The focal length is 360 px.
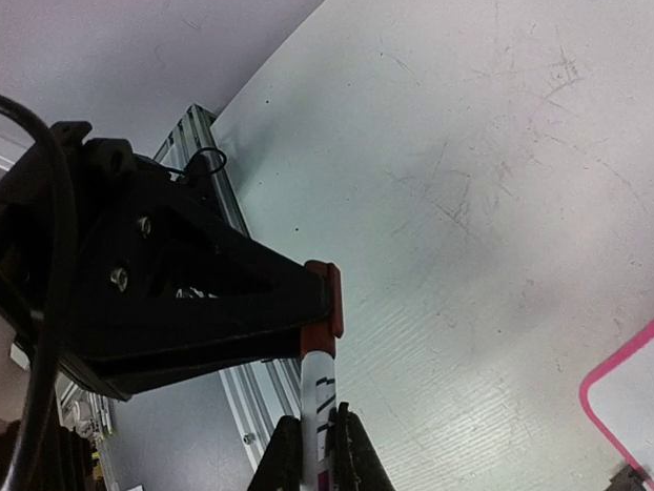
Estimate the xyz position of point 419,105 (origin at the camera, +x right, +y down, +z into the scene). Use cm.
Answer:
(8.4, -12.7, 30.6)

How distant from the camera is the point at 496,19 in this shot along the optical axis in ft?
0.889

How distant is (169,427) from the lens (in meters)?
0.418

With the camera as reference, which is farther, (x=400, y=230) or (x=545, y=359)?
(x=400, y=230)

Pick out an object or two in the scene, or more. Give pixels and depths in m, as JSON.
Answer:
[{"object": "white barrel", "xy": [318, 386], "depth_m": 0.095}]

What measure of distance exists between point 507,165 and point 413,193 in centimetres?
8.1

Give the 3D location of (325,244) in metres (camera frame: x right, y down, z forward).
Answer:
(-0.001, -0.001, 0.336)

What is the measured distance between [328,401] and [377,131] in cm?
28.3

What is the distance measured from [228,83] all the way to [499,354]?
509 millimetres

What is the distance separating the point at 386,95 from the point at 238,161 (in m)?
0.216

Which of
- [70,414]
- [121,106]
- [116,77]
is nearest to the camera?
[116,77]

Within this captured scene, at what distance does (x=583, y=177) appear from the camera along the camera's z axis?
0.210 metres

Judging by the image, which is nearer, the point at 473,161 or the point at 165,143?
the point at 473,161

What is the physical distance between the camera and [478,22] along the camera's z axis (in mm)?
283

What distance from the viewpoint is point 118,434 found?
0.512 metres

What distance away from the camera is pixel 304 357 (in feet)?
0.350

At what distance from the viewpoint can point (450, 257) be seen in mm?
262

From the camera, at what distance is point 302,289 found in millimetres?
114
